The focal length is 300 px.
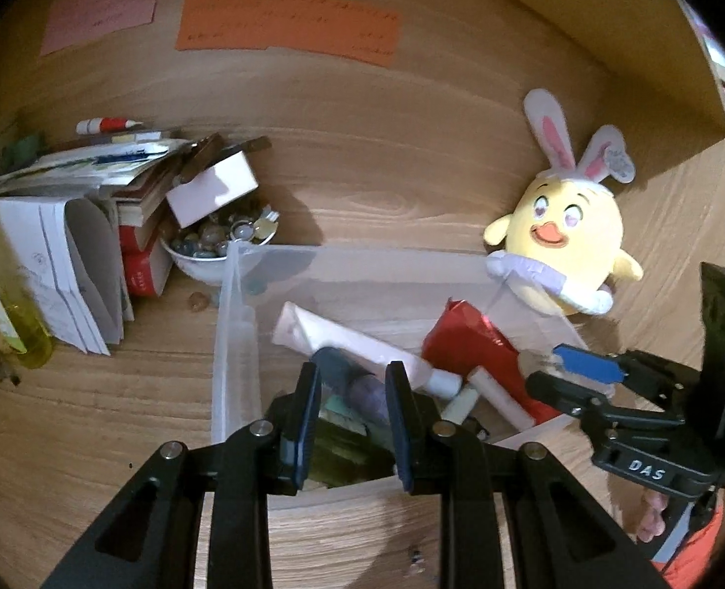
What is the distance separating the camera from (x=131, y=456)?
0.13m

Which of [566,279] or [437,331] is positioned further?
[566,279]

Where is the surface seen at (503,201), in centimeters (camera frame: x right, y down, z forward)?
(19.5, -12.7, 37.2)

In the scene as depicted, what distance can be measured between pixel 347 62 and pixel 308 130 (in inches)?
3.14

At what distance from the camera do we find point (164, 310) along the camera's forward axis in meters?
0.23

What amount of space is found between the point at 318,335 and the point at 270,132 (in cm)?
19.8

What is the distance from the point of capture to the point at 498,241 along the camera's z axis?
379mm

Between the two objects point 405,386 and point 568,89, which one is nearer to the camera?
point 405,386

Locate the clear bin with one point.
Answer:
(237,321)

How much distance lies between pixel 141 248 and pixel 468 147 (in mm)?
348

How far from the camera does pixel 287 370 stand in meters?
0.21

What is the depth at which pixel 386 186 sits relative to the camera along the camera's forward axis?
0.32 meters

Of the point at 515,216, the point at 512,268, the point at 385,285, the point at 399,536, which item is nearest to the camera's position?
the point at 399,536

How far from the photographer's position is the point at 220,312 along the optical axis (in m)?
0.14

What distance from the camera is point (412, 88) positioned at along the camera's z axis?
9.97 inches

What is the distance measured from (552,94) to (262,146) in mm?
340

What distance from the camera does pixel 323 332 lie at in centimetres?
21.9

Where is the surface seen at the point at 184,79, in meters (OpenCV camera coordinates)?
(-0.163, -0.199, 0.190)

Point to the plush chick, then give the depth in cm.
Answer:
(567, 252), 27.0 cm
